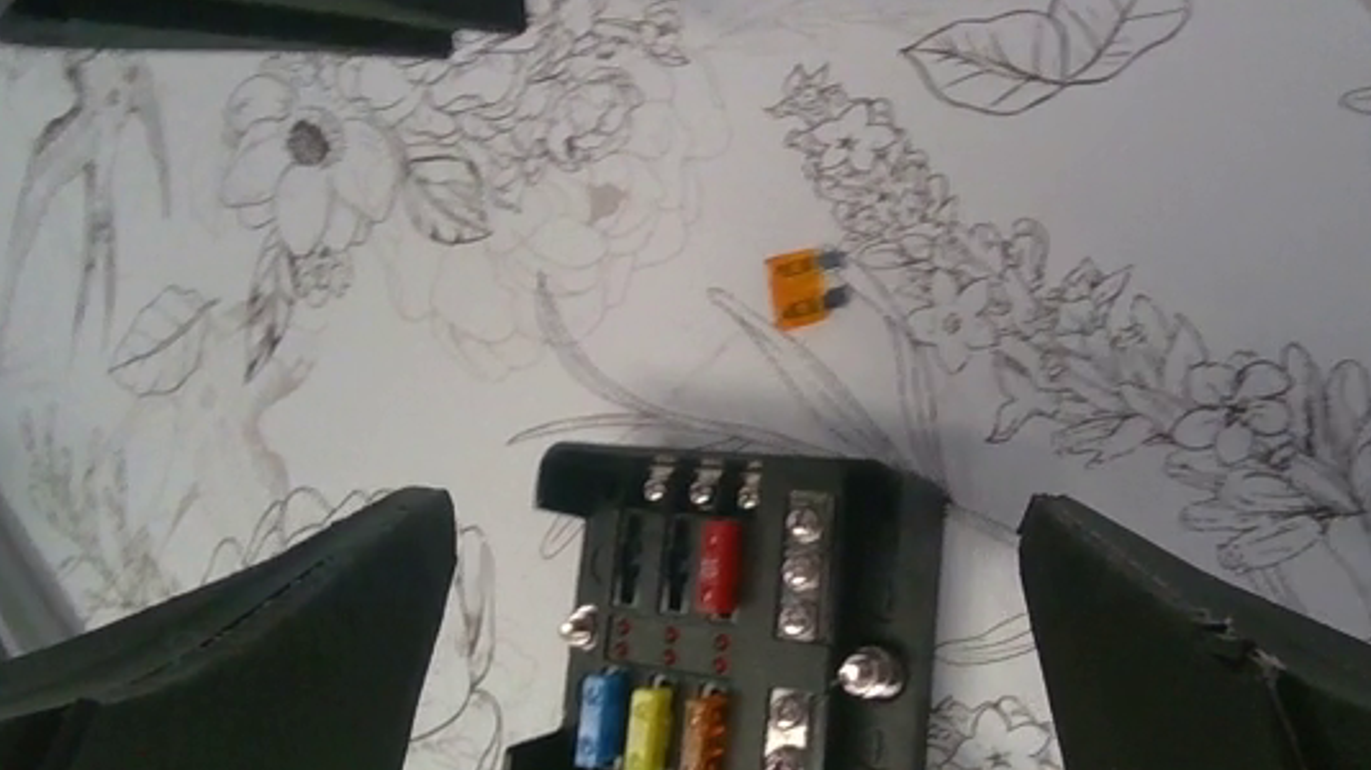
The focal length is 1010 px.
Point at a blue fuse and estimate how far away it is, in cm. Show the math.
Pixel: (602, 701)
Edges: (599, 769), (605, 674)
Size in the image = √((605 − 599)² + (769 − 674)²) = 95 px
Real size ≈ 2.0 cm
Depth = focal length × real size / size in the image = 1010 × 2.0 / 95 = 21.3 cm
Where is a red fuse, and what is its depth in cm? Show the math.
Pixel: (722, 535)
Edges: (716, 615), (723, 523)
Size in the image = √((723 − 716)² + (615 − 523)²) = 92 px
Real size ≈ 1.9 cm
Depth = focal length × real size / size in the image = 1010 × 1.9 / 92 = 20.9 cm
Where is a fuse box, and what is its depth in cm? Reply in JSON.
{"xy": [750, 624], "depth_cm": 21.2}
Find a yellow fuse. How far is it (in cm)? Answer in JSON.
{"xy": [653, 701], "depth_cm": 21.1}
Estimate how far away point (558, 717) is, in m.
0.259
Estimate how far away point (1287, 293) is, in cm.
20.1
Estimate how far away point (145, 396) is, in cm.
35.9
